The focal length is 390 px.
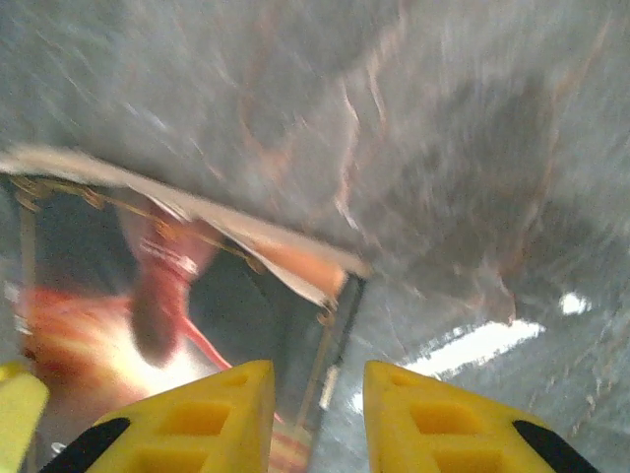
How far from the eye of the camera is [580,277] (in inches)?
4.11

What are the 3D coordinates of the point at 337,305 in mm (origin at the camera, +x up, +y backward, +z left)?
(-25, -135, -6)

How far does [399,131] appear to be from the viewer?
113 millimetres

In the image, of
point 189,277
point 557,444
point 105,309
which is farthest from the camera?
point 105,309

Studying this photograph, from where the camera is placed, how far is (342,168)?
122mm

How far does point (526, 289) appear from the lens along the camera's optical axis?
0.362 ft

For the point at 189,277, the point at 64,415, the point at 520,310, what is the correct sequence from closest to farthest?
1. the point at 520,310
2. the point at 189,277
3. the point at 64,415

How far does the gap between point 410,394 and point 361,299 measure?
6.0 centimetres

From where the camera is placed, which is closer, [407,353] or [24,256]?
[407,353]

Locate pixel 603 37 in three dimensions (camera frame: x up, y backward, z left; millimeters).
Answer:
(46, -90, -67)

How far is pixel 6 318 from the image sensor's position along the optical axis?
0.731ft

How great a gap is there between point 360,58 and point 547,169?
0.197 ft

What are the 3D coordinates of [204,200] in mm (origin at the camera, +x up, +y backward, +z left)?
(12, -145, 43)

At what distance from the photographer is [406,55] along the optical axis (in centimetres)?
10.6

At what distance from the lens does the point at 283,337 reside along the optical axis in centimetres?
14.2

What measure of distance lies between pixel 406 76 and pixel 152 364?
0.15 meters

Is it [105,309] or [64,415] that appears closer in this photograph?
[105,309]

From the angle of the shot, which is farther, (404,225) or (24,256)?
(24,256)

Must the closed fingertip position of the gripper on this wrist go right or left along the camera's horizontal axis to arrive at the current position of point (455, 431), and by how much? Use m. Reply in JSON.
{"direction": "right", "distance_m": 0.025}

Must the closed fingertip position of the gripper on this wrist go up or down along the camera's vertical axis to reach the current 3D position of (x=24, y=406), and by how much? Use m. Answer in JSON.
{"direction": "down", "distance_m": 0.037}

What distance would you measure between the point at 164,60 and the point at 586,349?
0.538ft

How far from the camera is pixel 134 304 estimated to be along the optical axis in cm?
15.9

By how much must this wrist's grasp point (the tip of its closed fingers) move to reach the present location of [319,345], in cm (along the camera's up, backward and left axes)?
(-0.6, -4.9, 0.0)

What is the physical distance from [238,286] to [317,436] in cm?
7.1

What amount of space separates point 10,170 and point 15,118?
28 millimetres

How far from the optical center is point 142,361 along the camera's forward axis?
0.17 metres

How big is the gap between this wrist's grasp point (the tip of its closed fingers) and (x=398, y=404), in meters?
0.03
